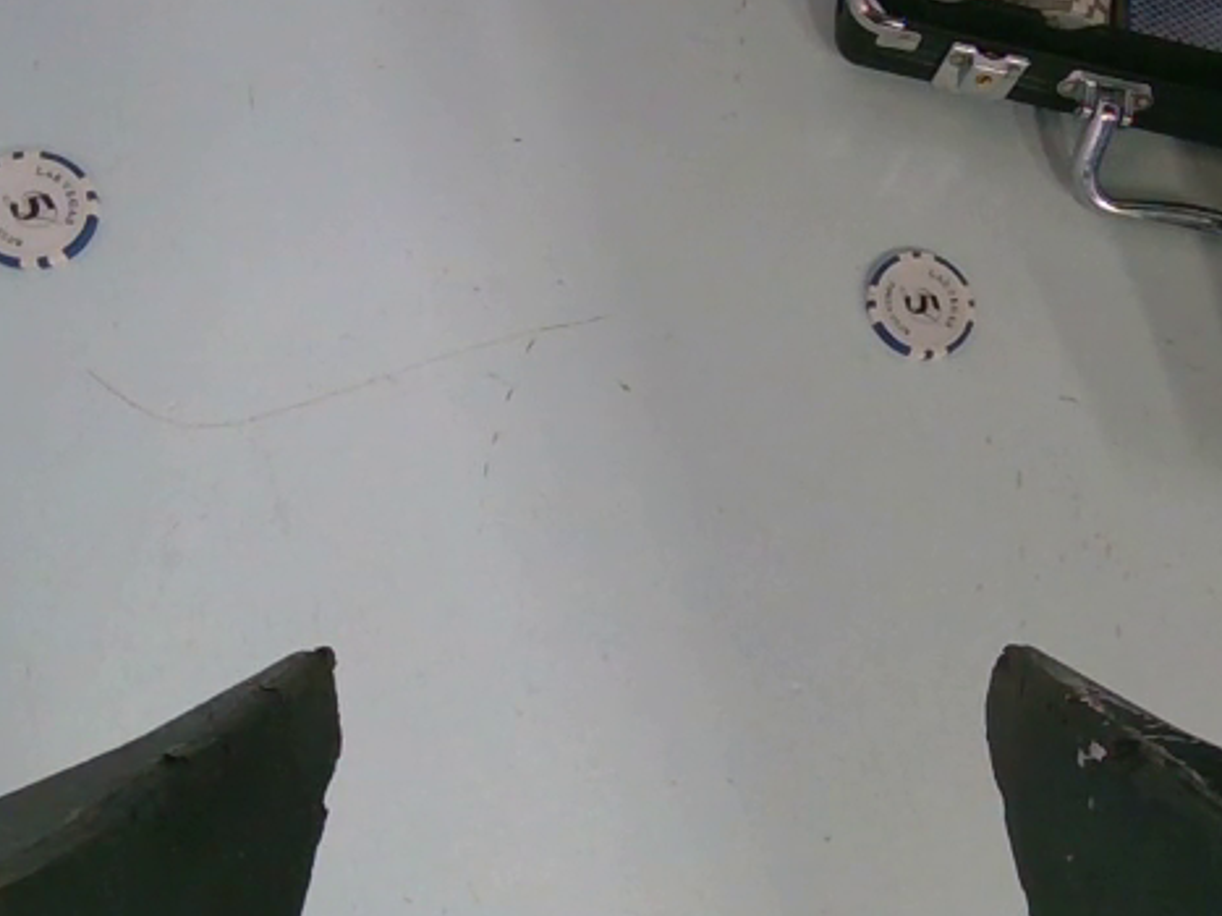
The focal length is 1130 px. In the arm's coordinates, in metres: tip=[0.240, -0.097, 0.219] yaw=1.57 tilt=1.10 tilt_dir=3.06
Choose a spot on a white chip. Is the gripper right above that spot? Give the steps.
White chip: pixel (919, 304)
Spot straight below the gripper: (567, 737)
Offset right in the picture ≈ 0.124 m
Offset up in the picture ≈ 0.152 m
Picture right, in the arm's axes = (cos(yaw), sin(yaw)) = (cos(1.57), sin(1.57)) = (0.001, 1.000)
Picture up, in the arm's axes = (-sin(yaw), cos(yaw)) = (-1.000, 0.001)
Move = offset right × picture right + offset up × picture up = 0.124 × (0.001, 1.000) + 0.152 × (-1.000, 0.001) = (-0.152, 0.124) m
Goal = tip + move = (0.240, -0.097) + (-0.152, 0.124) = (0.088, 0.027) m
Length of the move = √((-0.152)² + 0.124²) = 0.196 m
Lined up (within 0.02 m)? 0.196 ≥ 0.02, so no
